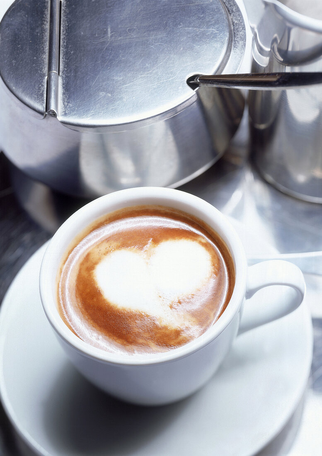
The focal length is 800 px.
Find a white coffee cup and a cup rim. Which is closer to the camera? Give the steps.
White coffee cup: at (187, 356), depth ≈ 30.4 cm
Cup rim: at (128, 201), depth ≈ 34.6 cm
Comparison: 30.4 < 34.6
Closer: white coffee cup
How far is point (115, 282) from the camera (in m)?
0.33
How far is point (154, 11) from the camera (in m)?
0.41
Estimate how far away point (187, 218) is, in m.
0.35
